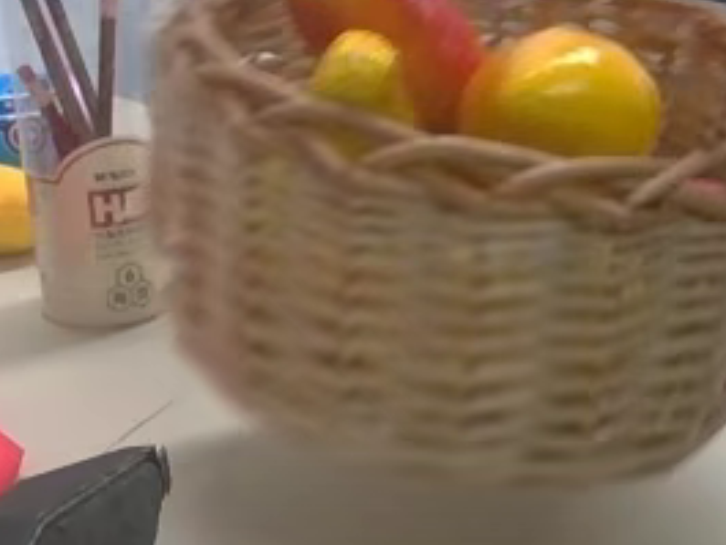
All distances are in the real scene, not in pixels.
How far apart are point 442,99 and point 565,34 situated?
0.139ft

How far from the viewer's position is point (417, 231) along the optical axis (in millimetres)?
260

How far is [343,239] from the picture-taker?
0.883 feet

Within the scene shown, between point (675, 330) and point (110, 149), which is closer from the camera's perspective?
point (675, 330)

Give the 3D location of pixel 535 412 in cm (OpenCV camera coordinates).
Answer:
(4.5, 3.7, 27.9)

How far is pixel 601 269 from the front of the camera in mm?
262

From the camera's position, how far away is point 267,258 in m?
0.285

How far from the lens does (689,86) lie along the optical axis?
0.377 meters

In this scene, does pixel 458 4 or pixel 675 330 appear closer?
pixel 675 330

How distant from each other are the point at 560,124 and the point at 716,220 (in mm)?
64

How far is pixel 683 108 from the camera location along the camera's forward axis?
0.378 meters

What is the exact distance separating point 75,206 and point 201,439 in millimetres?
144

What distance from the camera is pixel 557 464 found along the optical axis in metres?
0.287

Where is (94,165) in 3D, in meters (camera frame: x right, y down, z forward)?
(-0.118, -0.046, 0.493)

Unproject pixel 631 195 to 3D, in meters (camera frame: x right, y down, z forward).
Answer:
(0.063, -0.018, 0.256)

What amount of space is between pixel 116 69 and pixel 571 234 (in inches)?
11.27

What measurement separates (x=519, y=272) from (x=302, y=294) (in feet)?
0.187

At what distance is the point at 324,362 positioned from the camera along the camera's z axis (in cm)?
28.6

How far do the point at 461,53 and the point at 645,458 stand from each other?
14.0 cm

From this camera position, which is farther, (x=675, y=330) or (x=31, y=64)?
(x=31, y=64)

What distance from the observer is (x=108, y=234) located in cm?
50.4
